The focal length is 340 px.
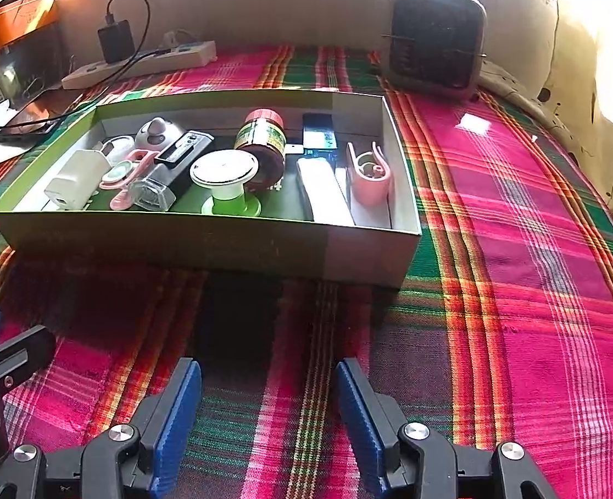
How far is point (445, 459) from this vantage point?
0.06 metres

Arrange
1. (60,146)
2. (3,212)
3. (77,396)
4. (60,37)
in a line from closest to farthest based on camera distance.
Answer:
1. (77,396)
2. (3,212)
3. (60,146)
4. (60,37)

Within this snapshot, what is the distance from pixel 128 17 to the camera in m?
0.45

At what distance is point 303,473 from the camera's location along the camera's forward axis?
0.325 feet

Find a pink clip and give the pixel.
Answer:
(369,176)

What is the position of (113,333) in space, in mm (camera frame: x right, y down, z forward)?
(-87, 37, 133)

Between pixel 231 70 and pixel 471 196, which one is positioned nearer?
pixel 471 196

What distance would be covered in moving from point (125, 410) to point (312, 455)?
76mm

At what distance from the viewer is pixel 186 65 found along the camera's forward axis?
0.41 meters

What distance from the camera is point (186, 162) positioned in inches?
7.67

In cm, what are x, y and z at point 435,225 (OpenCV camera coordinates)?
(7.6, -1.5, 18.8)

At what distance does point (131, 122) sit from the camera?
0.826ft

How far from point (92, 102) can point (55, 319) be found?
355 millimetres

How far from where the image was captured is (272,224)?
13.3 centimetres

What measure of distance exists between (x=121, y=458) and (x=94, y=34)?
2.426 feet

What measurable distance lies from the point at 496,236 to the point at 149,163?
0.22 meters

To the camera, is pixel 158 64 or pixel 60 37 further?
pixel 60 37

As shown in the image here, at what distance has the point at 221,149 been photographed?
0.770ft
